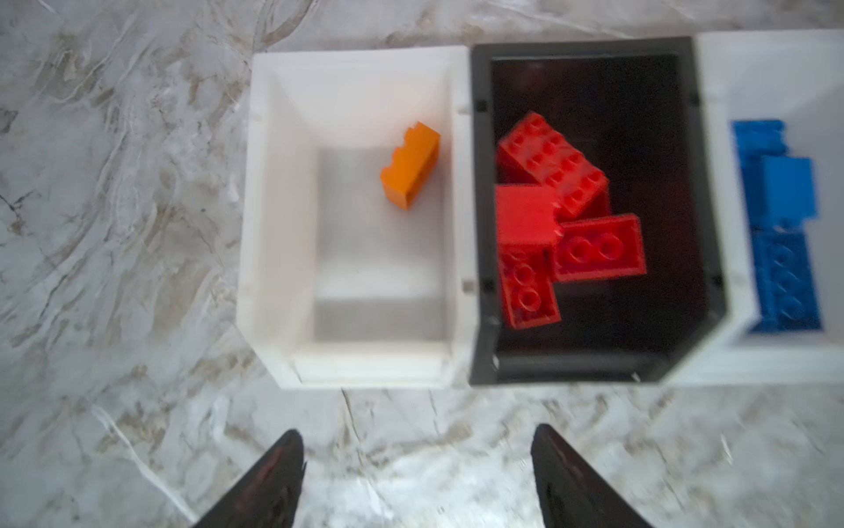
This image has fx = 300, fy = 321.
If the gripper's lateral error is its position minus the red lego at (599, 250)'s, with leftward positive in the camera view, is that error positive or negative?
Options: positive | negative
positive
Reading this photo left to right like a line of text, which comes first, the red lego at (599, 250) or the small orange brick at (402, 177)?
Options: the small orange brick | the red lego
the small orange brick
